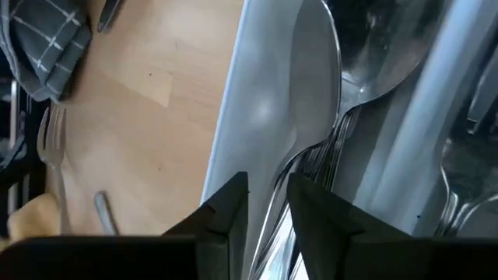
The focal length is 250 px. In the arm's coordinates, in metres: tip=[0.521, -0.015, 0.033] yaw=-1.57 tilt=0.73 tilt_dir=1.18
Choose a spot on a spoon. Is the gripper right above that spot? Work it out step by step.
Spoon: pixel (311, 86)
Spot straight below the gripper: (284, 179)
Error right in the image ≈ 0.009 m
Error up in the image ≈ 0.042 m
Image right, in the arm's axes = (cos(yaw), sin(yaw)) = (cos(-1.57), sin(-1.57)) = (0.001, -1.000)
Image up, in the arm's axes = (-sin(yaw), cos(yaw)) = (1.000, 0.001)
Move = error right × image right + error up × image up = 0.009 × (0.001, -1.000) + 0.042 × (1.000, 0.001) = (0.042, -0.009) m
Goal = tip + move = (0.521, -0.015) + (0.042, -0.009) = (0.563, -0.024) m
Distance to move = √(0.042² + (-0.009)²) = 0.043 m
Lined up (within 0.02 m)? 0.043 ≥ 0.02, so no
